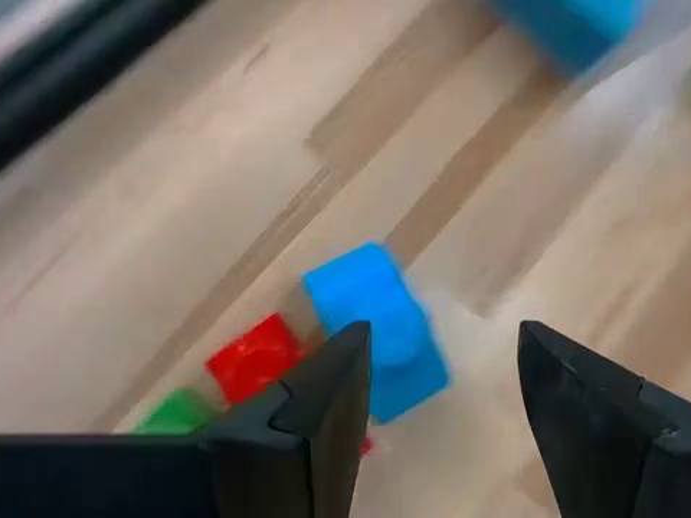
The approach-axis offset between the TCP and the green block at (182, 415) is 1.4 in.
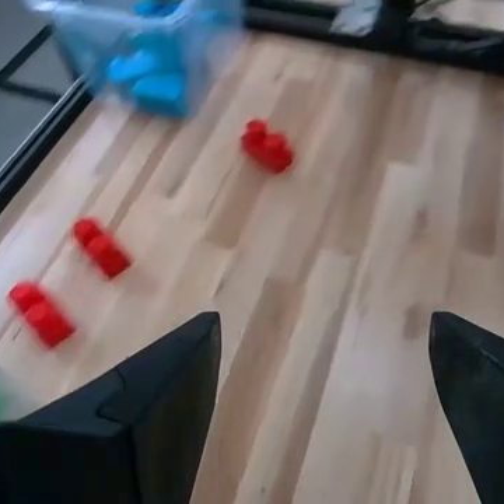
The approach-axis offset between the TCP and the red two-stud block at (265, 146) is 17.3 in.
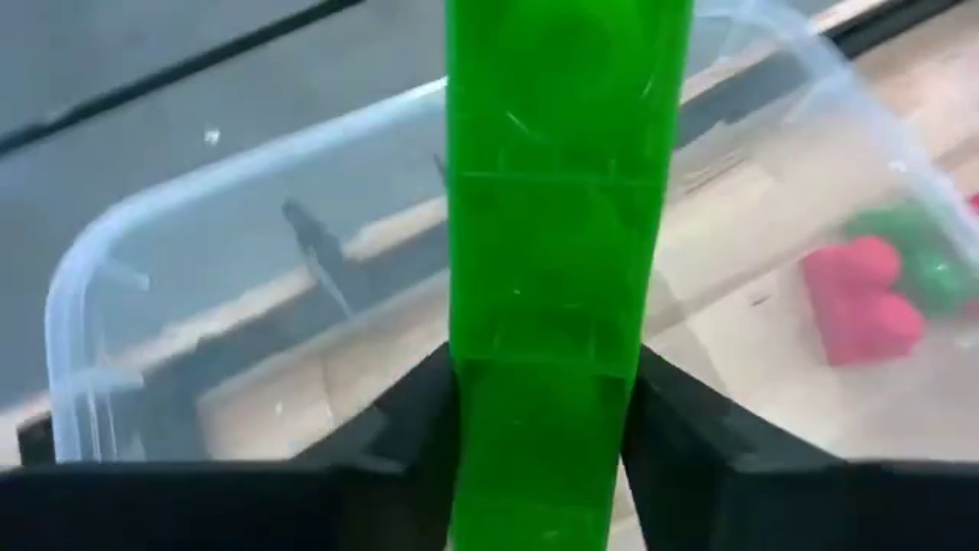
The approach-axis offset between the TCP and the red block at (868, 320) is 5.1 in.
